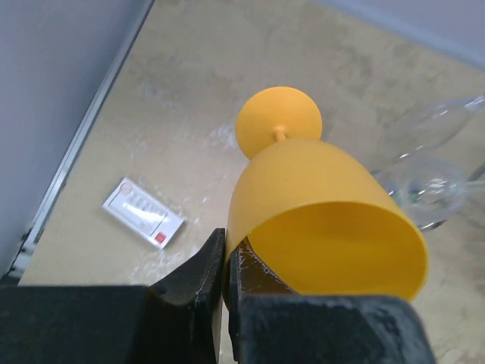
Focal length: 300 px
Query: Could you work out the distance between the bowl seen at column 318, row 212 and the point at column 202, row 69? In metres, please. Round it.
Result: roughly 0.45 m
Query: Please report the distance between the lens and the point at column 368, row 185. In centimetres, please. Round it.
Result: It's roughly 11 cm from the lens.
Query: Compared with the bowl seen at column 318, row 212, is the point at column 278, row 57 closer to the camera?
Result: no
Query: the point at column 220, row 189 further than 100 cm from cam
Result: no
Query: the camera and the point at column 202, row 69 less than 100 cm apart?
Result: yes
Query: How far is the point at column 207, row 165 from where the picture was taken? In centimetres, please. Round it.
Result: The camera is 51 cm from the point at column 207, row 165.
